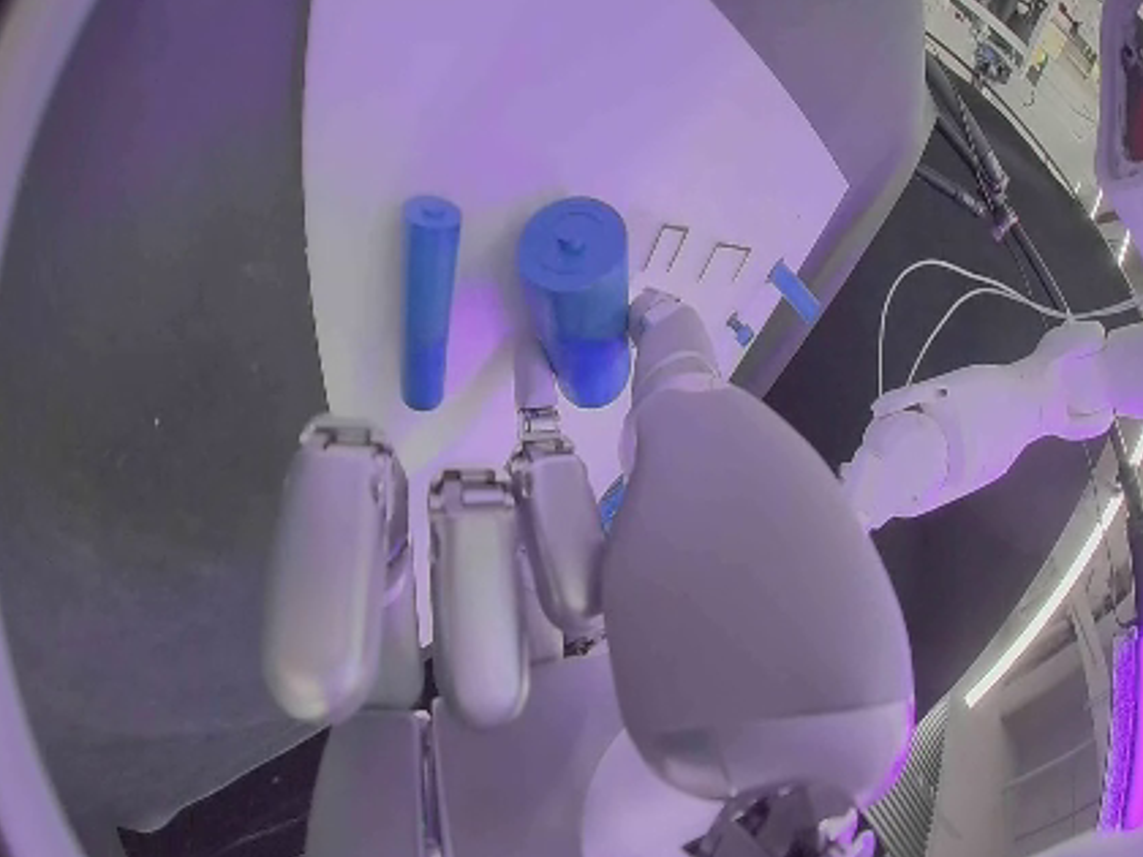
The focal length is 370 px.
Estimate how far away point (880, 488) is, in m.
0.312
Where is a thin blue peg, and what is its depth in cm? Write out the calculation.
Pixel: (425, 297)
Opposite edges: (426, 409), (432, 197)
Size in the image = √((432 - 426)² + (409 - 197)²) = 212 px
Physical size ≈ 4.9 cm
Depth = focal length · physical size / size in the image = 370 · 4.9 / 212 = 8.6 cm
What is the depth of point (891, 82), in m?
0.206
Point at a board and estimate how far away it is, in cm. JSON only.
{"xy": [523, 28], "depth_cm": 6.5}
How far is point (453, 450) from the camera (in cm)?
14.9
